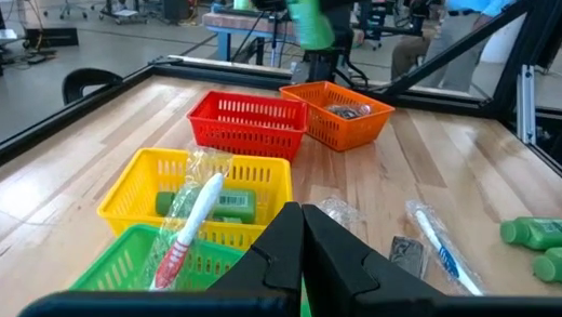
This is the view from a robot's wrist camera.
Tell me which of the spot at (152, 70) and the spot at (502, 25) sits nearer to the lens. Comparing the spot at (152, 70) and the spot at (502, 25), the smaller distance from the camera belongs to the spot at (502, 25).
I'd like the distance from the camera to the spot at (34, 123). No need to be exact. From where the picture was taken, the spot at (34, 123) is about 478 millimeters away.
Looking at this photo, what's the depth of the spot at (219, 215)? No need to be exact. From where the picture was taken, the spot at (219, 215) is about 330 millimeters away.
